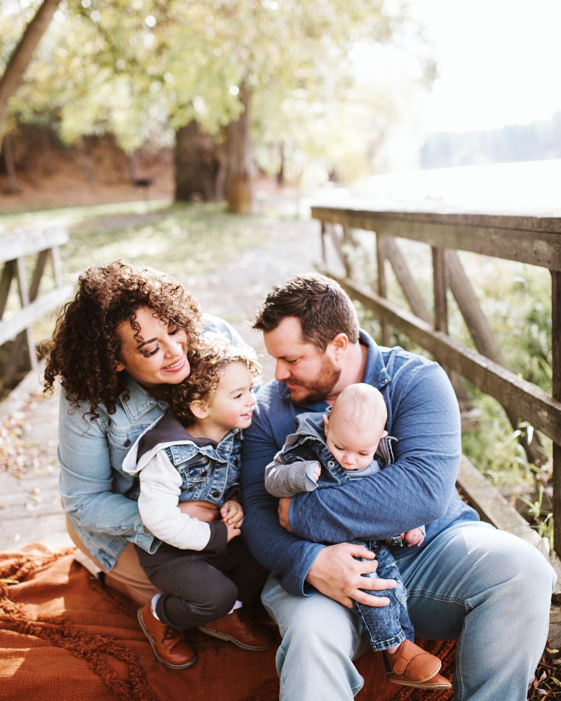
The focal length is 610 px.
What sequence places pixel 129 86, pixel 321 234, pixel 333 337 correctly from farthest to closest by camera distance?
1. pixel 129 86
2. pixel 321 234
3. pixel 333 337

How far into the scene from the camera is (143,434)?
2.23 m

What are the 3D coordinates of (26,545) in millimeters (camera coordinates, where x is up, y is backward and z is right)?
(-948, -2953, -1234)

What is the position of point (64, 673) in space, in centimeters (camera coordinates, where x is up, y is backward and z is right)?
(-112, -211, -75)

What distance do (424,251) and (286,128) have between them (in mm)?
13176

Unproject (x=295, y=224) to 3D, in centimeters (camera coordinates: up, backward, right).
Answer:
(339, -1634, 41)

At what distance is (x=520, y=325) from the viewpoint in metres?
4.48

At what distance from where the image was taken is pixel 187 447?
2193 mm

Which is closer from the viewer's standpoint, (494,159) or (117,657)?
(117,657)

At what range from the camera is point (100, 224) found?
55.1ft

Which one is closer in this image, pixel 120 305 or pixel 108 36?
pixel 120 305

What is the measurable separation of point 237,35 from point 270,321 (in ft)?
26.8

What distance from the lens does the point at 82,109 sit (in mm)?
16516

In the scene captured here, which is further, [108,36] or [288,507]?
[108,36]

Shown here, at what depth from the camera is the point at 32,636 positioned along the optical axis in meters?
2.31

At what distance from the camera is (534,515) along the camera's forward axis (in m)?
2.97

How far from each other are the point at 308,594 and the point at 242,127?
1714 centimetres

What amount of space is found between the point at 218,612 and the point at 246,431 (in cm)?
65

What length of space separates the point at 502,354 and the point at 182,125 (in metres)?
12.1

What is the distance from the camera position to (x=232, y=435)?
235cm

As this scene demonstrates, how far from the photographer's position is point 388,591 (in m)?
1.87

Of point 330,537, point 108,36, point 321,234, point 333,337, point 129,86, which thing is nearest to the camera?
point 330,537

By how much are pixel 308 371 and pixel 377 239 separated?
265 cm
